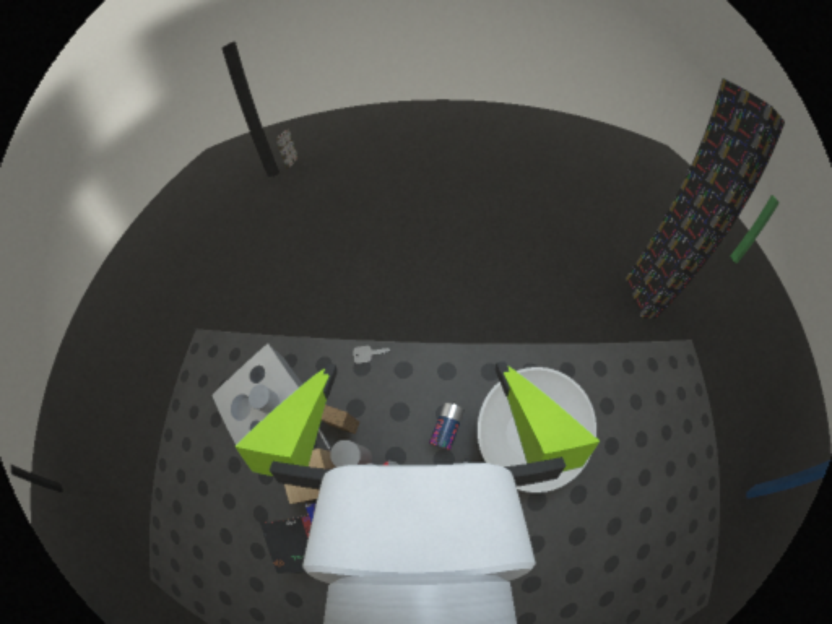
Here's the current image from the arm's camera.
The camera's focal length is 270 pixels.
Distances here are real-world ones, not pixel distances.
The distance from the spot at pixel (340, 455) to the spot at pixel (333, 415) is 4 cm.
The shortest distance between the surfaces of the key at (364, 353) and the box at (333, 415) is 7 cm.
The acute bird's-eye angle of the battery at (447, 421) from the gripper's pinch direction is 68°.
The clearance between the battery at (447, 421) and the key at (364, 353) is 10 cm.
